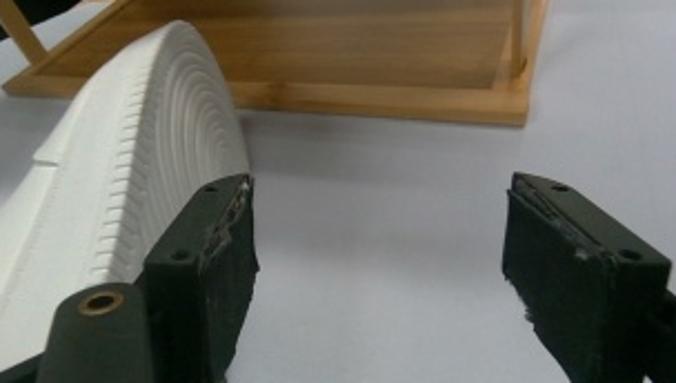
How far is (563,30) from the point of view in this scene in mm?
322

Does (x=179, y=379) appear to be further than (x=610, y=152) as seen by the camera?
No

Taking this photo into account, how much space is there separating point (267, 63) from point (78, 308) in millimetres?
328

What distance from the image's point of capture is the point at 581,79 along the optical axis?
0.28 metres

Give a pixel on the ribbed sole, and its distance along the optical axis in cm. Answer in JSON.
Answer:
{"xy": [125, 156], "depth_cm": 16.2}

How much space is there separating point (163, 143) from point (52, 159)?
3.8 centimetres

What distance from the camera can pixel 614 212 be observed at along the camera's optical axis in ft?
0.72

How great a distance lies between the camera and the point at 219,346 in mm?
78

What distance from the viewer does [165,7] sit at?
0.50m

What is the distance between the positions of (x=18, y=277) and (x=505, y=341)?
0.562 ft

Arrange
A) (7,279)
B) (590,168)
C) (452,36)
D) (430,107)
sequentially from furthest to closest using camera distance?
1. (452,36)
2. (430,107)
3. (590,168)
4. (7,279)

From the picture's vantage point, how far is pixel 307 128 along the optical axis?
1.027 feet

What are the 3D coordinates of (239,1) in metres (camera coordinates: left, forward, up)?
(0.097, 0.469, 0.187)

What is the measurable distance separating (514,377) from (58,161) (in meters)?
0.18

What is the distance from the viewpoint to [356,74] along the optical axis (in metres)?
0.33

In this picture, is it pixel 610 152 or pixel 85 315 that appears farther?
pixel 610 152

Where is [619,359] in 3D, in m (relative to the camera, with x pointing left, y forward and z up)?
(-0.043, 0.073, -0.025)

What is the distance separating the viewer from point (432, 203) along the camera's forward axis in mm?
247
